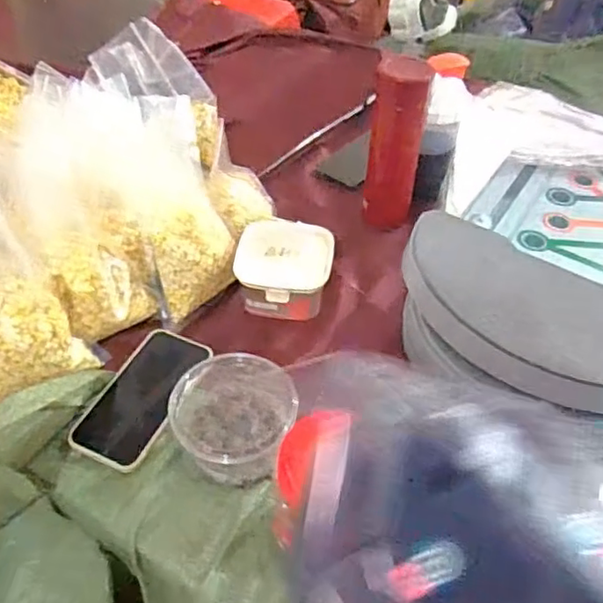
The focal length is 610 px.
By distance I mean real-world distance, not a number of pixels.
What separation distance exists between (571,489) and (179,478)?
35.7 centimetres

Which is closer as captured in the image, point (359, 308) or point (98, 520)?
point (98, 520)

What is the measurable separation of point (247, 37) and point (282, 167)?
1.374 ft

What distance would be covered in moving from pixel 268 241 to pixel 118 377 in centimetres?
22.8

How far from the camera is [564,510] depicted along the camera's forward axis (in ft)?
1.811

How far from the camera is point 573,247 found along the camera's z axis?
0.717 metres

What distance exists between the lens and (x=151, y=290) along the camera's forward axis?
69.0 centimetres

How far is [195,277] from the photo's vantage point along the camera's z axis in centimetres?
68.8

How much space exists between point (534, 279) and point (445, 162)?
0.238 metres

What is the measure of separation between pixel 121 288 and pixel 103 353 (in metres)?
0.075

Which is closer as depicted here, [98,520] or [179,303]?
[98,520]

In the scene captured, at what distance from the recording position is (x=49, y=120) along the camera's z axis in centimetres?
68.9

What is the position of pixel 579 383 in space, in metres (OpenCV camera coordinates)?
(0.246, 0.073, 0.540)

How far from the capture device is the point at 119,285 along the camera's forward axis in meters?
0.657

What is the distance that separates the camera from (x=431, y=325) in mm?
627

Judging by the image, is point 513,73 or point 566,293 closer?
point 566,293

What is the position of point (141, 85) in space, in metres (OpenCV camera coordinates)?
(-0.215, -0.289, 0.818)

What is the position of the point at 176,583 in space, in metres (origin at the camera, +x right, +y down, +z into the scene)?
(-0.109, 0.244, 0.529)

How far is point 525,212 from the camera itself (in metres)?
0.755

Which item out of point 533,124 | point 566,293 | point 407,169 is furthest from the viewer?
point 533,124

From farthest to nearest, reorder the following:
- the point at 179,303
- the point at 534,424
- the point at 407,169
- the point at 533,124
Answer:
the point at 533,124
the point at 407,169
the point at 179,303
the point at 534,424

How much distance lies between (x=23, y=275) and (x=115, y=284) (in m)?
0.092

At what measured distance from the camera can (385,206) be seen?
79.5 cm
